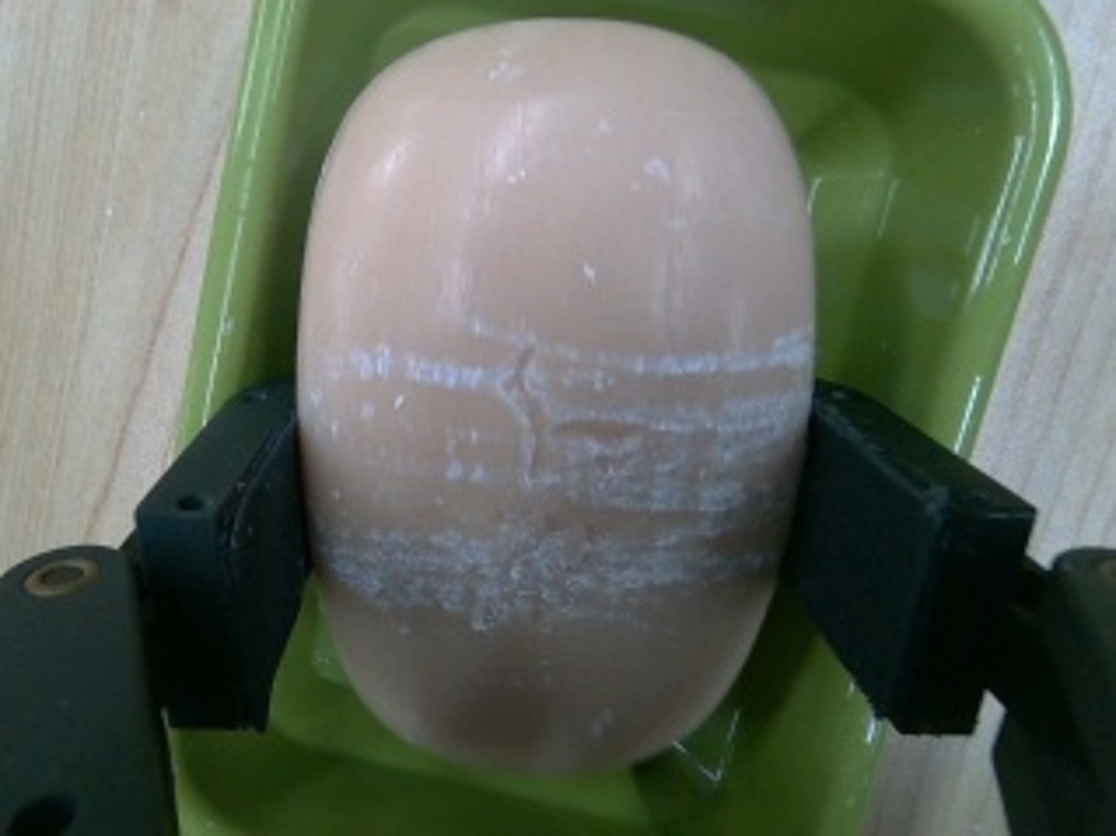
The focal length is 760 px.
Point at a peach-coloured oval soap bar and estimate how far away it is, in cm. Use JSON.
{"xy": [558, 260], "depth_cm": 6.7}
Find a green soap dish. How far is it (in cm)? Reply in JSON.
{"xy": [1009, 190], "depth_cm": 8.2}
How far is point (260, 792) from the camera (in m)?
0.096
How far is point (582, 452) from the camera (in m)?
0.070
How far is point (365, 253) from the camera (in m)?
0.072
